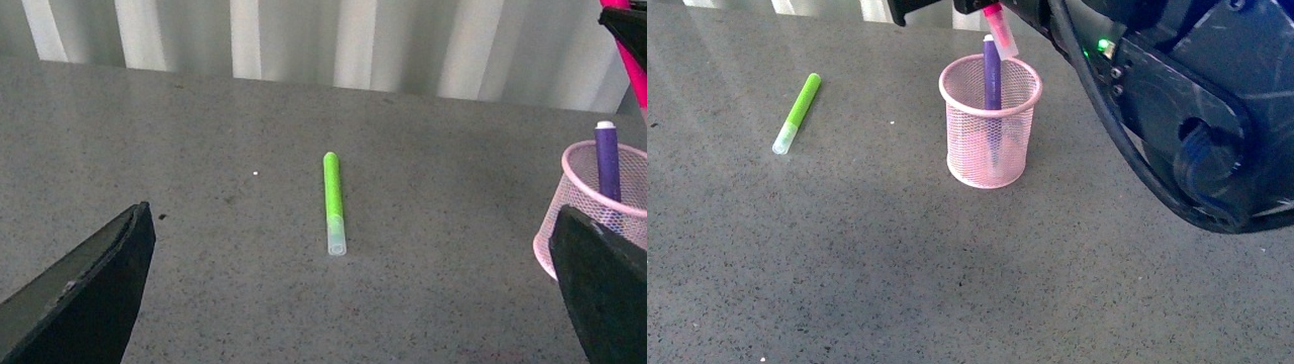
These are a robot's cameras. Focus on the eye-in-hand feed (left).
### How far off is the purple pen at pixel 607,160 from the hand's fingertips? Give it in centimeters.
Distance is 38 cm.

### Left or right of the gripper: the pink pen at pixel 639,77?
For the pink pen at pixel 639,77, it's right.

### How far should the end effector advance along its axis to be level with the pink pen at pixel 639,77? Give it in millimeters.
Around 213 mm to go.

